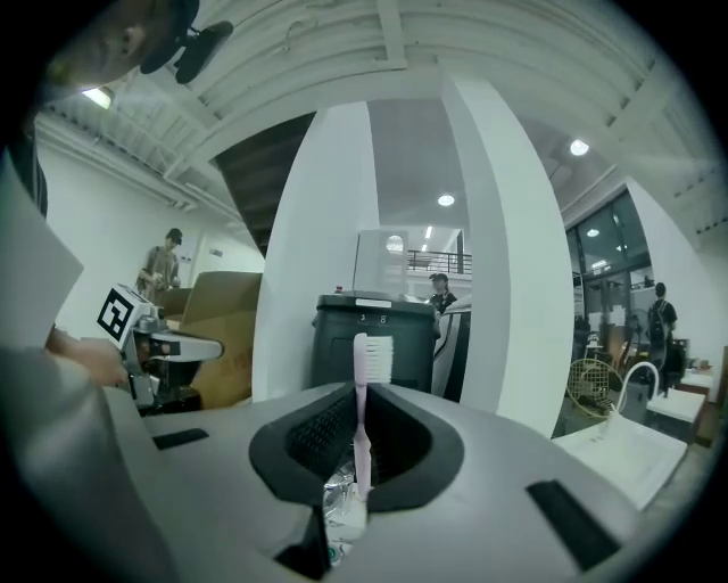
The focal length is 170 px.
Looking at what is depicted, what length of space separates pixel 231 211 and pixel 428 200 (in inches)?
211.47

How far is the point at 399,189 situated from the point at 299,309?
5.312m

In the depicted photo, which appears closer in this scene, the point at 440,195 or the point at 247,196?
the point at 247,196

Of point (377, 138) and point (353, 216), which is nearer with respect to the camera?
point (353, 216)

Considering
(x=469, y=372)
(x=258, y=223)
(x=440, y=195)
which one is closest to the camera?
(x=469, y=372)

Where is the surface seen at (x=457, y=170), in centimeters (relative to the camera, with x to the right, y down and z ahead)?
(251.0, -333.8, 373.3)

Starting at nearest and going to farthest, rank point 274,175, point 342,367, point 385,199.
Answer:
point 342,367 → point 274,175 → point 385,199

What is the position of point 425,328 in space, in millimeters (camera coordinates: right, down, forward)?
(246, 142, 665)

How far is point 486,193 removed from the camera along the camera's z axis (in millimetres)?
407

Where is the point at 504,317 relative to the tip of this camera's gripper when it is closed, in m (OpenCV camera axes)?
(0.321, 0.000, 0.217)

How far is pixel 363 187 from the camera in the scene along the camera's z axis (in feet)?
6.255

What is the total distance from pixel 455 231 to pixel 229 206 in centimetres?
692.6

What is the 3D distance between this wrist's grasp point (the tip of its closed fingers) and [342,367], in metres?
0.607

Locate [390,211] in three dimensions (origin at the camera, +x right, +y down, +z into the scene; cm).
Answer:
(91.9, -295.6, 579.2)

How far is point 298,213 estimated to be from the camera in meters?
0.776

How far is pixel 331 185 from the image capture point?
3.541 feet

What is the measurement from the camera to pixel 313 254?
96.8 cm

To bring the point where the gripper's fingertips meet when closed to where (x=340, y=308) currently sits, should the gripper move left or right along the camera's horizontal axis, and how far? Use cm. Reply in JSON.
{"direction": "left", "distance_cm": 9.2}

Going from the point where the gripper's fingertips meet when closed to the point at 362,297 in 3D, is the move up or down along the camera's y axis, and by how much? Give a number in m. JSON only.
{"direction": "up", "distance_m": 0.037}

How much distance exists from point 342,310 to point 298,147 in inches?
62.10

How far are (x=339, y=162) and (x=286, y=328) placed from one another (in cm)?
126.1

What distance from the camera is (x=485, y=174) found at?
395 mm

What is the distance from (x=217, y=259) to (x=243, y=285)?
9.532 feet

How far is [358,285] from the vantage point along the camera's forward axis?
180.0 centimetres

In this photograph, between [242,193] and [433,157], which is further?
[433,157]

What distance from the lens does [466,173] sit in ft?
1.795

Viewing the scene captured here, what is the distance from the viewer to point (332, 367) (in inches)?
26.15
